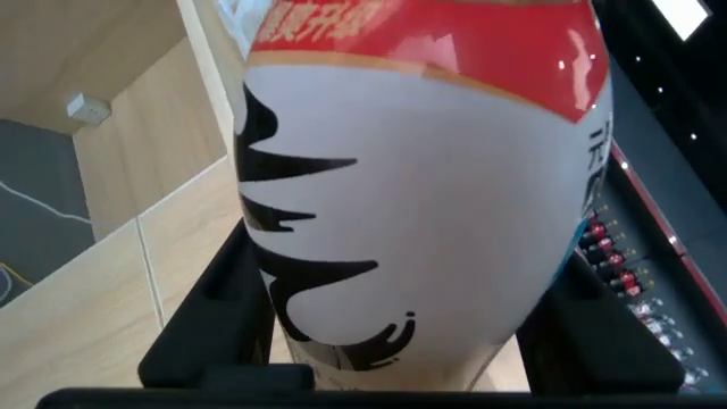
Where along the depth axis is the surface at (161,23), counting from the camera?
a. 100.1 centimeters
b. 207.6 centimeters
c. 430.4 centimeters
a
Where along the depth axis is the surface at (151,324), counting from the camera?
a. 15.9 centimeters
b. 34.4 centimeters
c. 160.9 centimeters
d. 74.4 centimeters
b
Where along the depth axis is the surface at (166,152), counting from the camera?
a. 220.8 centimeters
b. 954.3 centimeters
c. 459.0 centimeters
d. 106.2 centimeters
d
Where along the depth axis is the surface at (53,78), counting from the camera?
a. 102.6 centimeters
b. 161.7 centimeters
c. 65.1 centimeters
a
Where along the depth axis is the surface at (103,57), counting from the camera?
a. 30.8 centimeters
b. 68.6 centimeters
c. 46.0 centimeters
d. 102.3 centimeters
d
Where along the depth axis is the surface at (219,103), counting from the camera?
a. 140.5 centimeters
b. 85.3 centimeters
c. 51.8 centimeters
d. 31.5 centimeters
d
